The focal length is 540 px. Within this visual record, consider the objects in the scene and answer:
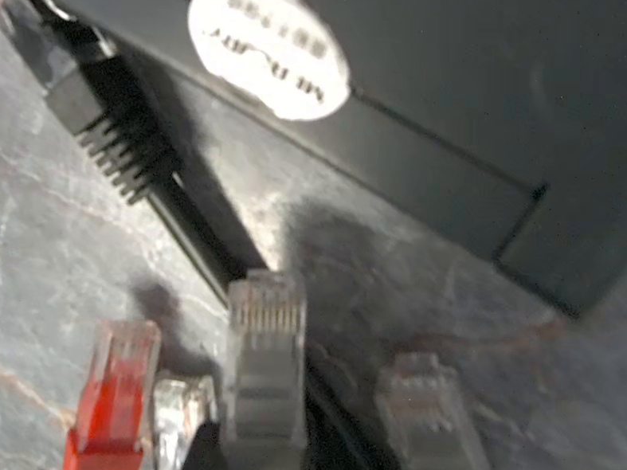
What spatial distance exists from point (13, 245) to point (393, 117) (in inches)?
3.65

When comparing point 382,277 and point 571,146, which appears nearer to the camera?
point 571,146

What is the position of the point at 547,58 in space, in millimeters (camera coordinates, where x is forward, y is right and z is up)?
(51, 22, 16)

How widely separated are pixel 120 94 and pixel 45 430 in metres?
0.087

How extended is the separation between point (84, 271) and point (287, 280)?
1.96 inches

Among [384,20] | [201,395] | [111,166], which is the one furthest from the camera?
[201,395]

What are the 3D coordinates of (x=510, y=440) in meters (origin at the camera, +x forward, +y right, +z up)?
(0.098, 0.031, -0.030)

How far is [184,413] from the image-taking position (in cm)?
11.3

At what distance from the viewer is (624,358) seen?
88 mm

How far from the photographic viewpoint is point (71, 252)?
107mm

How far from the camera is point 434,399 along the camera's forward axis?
0.309ft

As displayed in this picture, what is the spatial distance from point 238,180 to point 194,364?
0.039 metres

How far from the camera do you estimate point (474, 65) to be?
5.3 centimetres

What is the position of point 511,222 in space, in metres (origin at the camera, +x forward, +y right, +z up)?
(0.058, 0.020, 0.002)

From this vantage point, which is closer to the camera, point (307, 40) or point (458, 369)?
point (307, 40)

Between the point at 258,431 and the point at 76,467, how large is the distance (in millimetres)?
42

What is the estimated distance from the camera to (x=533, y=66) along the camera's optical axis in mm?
52

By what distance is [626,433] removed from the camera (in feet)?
0.303

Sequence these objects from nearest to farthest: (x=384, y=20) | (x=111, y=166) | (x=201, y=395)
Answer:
(x=384, y=20) → (x=111, y=166) → (x=201, y=395)

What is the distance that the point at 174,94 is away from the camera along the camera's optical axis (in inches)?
3.45

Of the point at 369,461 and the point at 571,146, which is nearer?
the point at 571,146

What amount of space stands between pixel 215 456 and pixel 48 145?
61mm

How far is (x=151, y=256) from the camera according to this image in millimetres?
102
